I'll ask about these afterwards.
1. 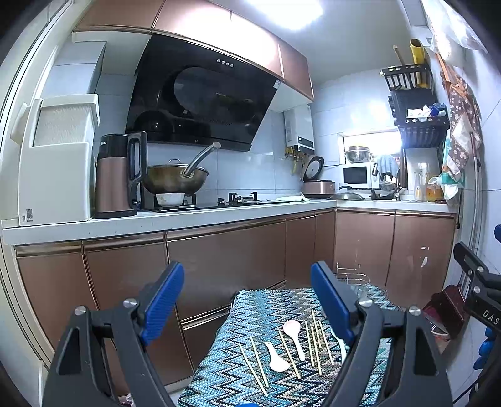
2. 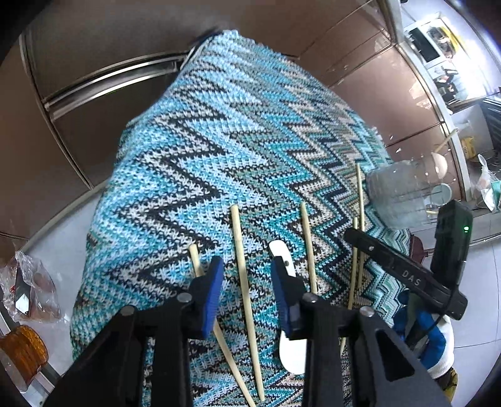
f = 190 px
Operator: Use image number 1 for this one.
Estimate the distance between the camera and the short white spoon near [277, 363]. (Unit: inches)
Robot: Somewhere near 13.3 inches.
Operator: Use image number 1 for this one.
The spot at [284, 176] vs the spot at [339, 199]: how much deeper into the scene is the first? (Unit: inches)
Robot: 19.1 inches.
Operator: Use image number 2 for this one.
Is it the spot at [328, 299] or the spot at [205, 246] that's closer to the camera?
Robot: The spot at [205, 246], by the look of it.
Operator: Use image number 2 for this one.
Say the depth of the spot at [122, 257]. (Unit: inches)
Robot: It's 4.0 inches away.
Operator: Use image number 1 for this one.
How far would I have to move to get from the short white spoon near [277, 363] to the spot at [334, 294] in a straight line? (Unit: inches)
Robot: 15.6 inches
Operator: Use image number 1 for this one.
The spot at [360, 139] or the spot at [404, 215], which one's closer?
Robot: Pretty sure it's the spot at [404, 215].
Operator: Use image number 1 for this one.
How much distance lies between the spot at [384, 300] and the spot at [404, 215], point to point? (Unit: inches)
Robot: Close to 26.5 inches.
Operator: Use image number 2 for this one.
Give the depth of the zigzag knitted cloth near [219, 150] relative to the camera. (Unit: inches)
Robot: 6.1 inches, roughly.
